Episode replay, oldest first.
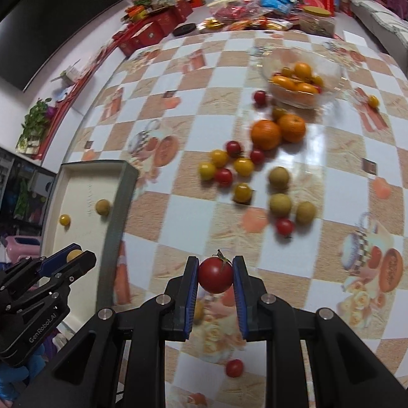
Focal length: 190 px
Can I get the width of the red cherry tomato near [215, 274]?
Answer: 2.1 centimeters
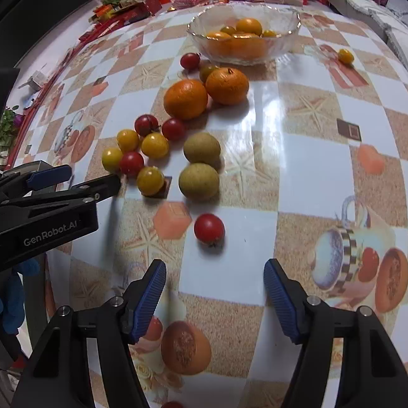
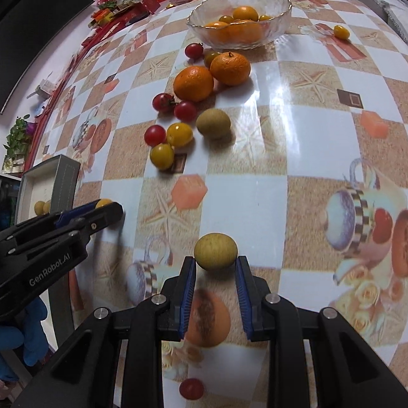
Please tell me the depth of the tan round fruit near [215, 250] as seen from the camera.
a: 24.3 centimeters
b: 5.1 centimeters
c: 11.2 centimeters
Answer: c
